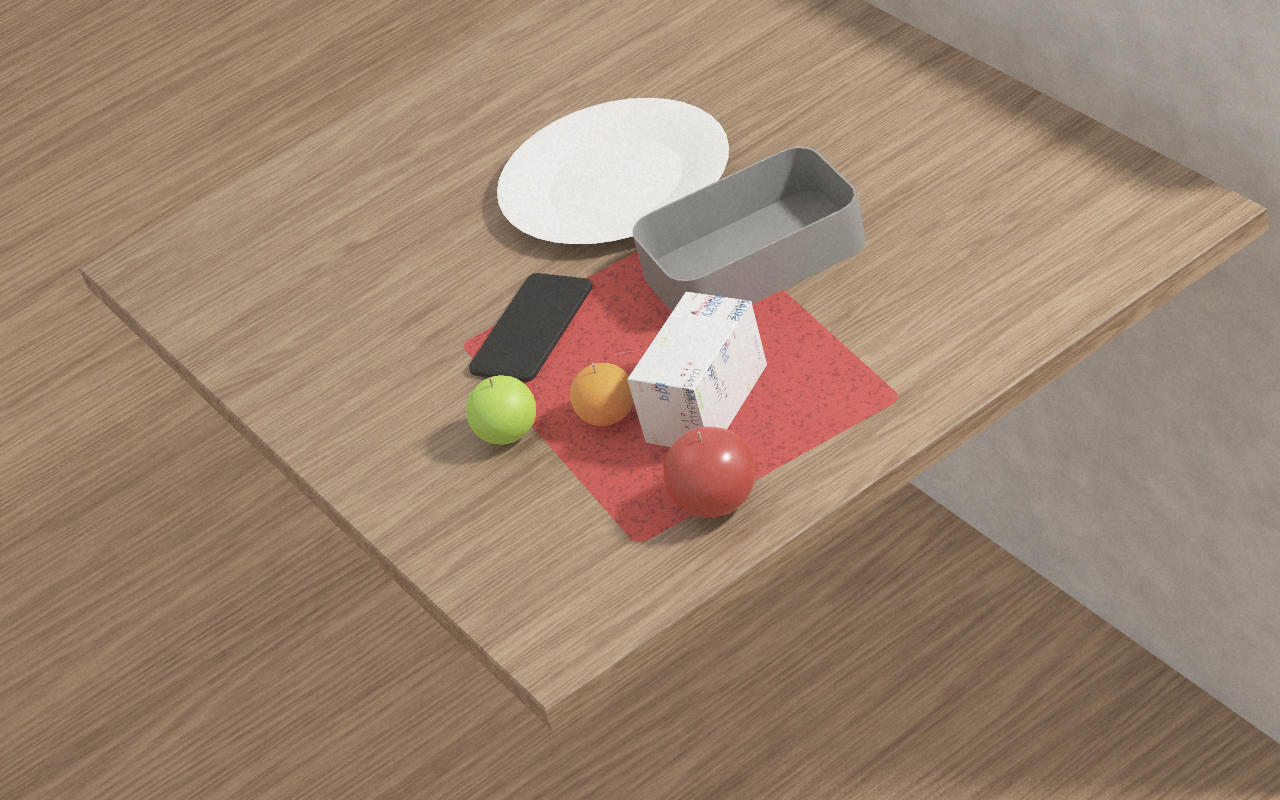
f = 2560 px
Question: Please determine whether the box seen at (697, 368) is closer to the camera than the spot at pixel (187, 584). (Y/N)
Answer: Y.

Question: What's the straight distance from the phone seen at (531, 327) over to the plate seen at (610, 168), in m?
Answer: 0.26 metres.

Question: Where along the depth axis is the spot at pixel (139, 236), counting from the camera, in m?
Answer: 2.81 metres.

